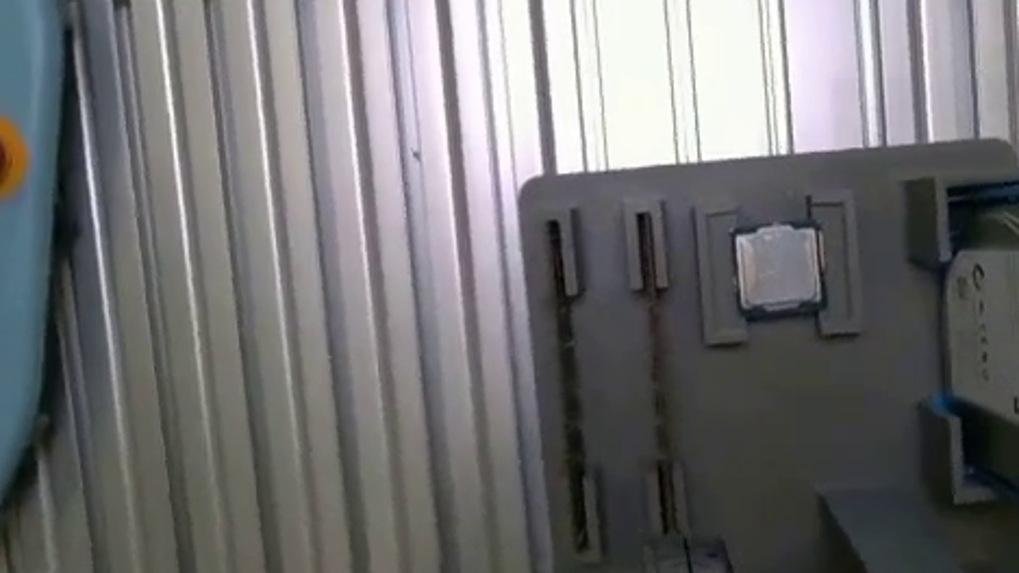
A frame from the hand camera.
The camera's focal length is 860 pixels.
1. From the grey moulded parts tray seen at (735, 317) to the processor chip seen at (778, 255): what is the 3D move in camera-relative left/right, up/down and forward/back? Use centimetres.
1.7 cm to the right, 2.5 cm up and 0.6 cm back.
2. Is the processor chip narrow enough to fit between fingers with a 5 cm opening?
Yes.
